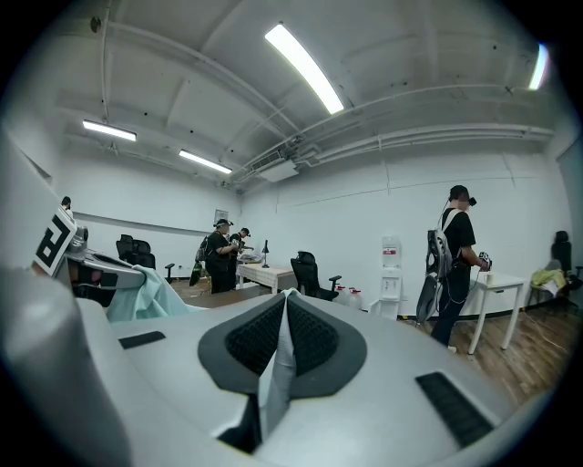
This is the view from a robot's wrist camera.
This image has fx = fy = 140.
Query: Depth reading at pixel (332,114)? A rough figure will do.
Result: 151cm
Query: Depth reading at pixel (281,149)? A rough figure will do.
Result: 269cm
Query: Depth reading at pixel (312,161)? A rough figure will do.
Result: 252cm
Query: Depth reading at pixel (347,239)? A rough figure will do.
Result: 236cm
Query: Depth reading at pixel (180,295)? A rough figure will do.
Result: 224cm
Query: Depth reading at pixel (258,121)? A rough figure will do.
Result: 220cm
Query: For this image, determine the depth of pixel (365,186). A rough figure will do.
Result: 225cm
